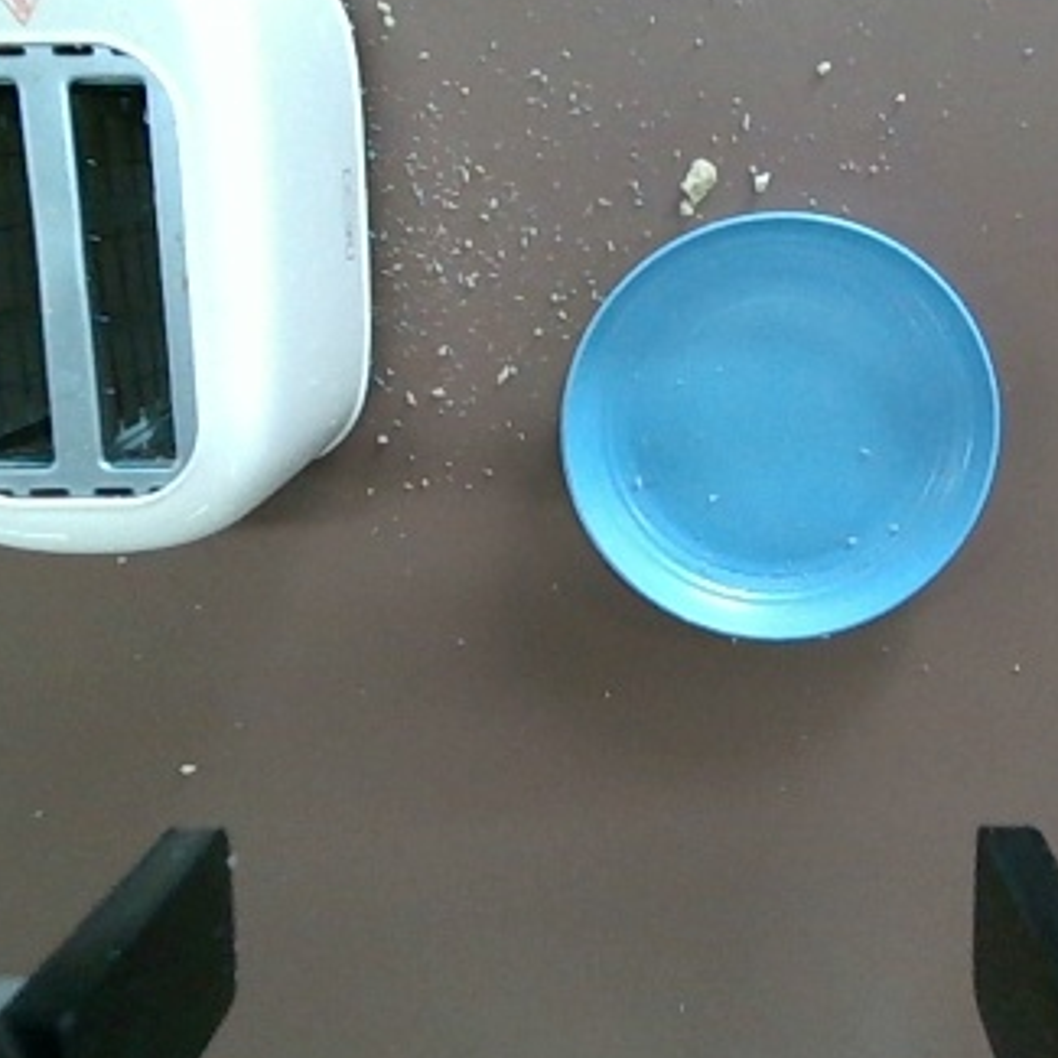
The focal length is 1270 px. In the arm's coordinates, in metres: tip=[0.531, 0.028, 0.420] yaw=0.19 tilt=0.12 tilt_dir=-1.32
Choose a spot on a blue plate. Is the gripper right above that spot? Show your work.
Blue plate: pixel (782, 415)
Going straight down, the gripper lands at: (658, 321)
Offset right in the picture ≈ 0.055 m
Offset up in the picture ≈ -0.046 m
Picture right, in the arm's axes = (cos(yaw), sin(yaw)) = (cos(0.19), sin(0.19)) = (0.982, 0.189)
Picture up, in the arm's axes = (-sin(yaw), cos(yaw)) = (-0.189, 0.982)
Move = offset right × picture right + offset up × picture up = 0.055 × (0.982, 0.189) + (-0.046) × (-0.189, 0.982) = (0.063, -0.035) m
Target = tip + move = (0.531, 0.028) + (0.063, -0.035) = (0.594, -0.007) m
Distance to move = √(0.063² + (-0.035)²) = 0.072 m
Lined up (within 0.02 m)? 0.072 ≥ 0.02, so no
